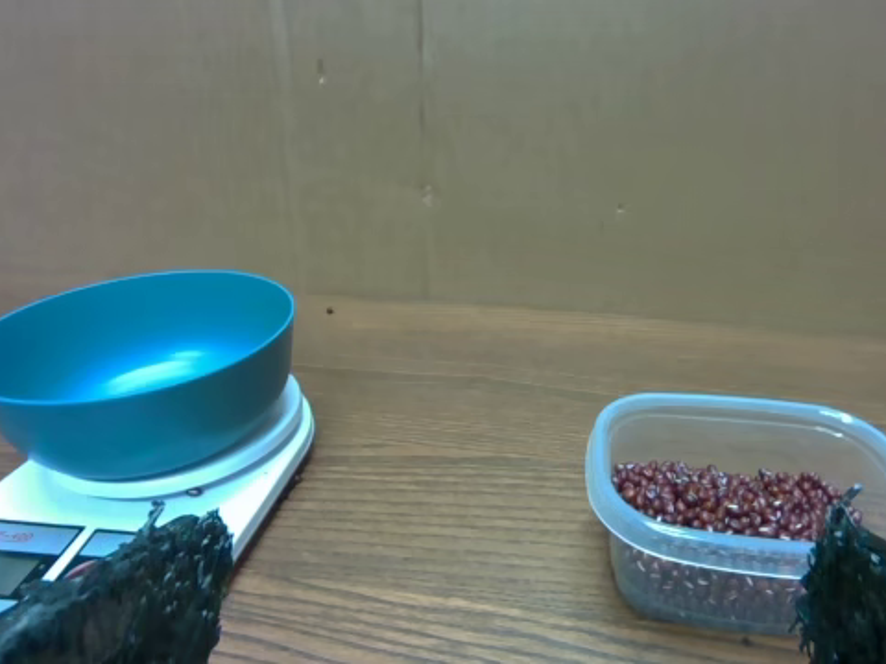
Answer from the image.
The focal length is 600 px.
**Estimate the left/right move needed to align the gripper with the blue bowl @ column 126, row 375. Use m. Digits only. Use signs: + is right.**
-0.267

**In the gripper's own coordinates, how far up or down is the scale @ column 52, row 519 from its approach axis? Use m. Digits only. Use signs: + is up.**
-0.149

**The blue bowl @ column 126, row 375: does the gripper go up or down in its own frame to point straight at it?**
down

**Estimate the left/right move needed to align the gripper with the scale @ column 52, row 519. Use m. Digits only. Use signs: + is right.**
-0.249

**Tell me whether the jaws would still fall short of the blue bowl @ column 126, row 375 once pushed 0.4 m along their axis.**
no

